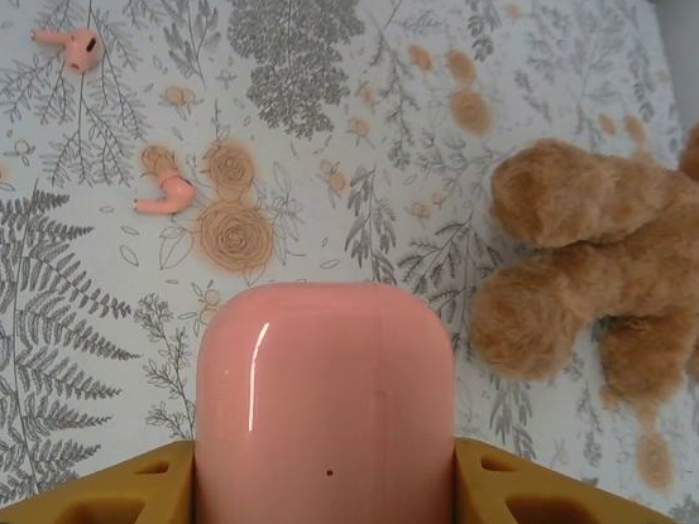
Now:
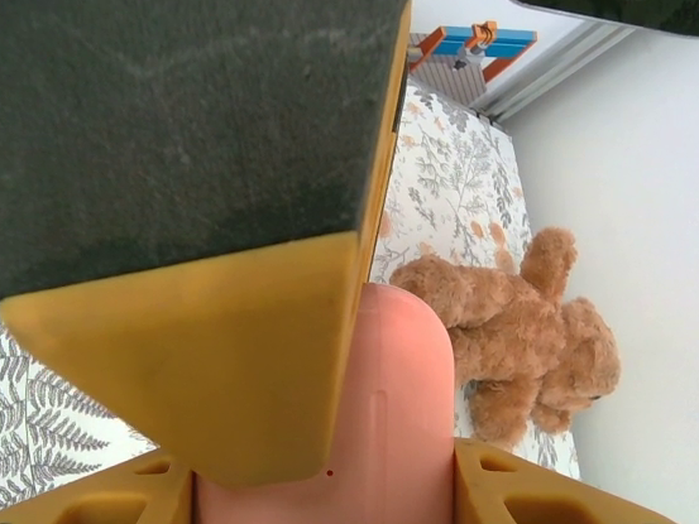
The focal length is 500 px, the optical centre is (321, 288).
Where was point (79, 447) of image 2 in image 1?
[82, 395]
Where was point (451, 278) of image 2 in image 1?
[585, 166]
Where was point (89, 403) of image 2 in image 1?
[94, 340]
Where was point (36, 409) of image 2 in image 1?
[26, 347]
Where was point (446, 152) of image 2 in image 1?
[565, 25]
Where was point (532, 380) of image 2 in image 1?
[693, 316]
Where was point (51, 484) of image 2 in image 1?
[47, 440]
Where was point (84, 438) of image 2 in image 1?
[88, 384]
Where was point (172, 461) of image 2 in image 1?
on the gripper
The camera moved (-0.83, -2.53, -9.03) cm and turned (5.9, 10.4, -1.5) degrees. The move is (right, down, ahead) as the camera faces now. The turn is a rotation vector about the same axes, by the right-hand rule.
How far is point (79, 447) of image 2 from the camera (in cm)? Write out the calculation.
Same point in image 1: (82, 395)
Lens distortion: small
Without the rotation = (82, 395) rotated by (-5.9, -10.4, 1.5) degrees = (-55, 458)
Disparity in x = -55 − 79 = -134 px
Pixels from centre = -55 − 321 = -376 px
Depth = (focal length × move right − pixels from centre × move ahead) / disparity = (500 × (-0.83) − (-376) × (-9.03)) / (-134) = (-415 − 3395.28) / (-134) = -3810.28 / (-134) = 28.4 cm
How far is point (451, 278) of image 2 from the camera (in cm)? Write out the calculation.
Same point in image 1: (585, 166)
Lens distortion: small
Without the rotation = (585, 166) rotated by (-5.9, -10.4, 1.5) degrees = (477, 231)
Disparity in y = 231 − 278 = -47 px
Pixels from centre = 231 − 288 = -57 px
Depth = (focal length × move down − pixels from centre × move ahead) / disparity = (500 × (-2.53) − (-57) × (-9.03)) / (-47) = (-1265 − 514.71) / (-47) = -1779.71 / (-47) = 37.9 cm
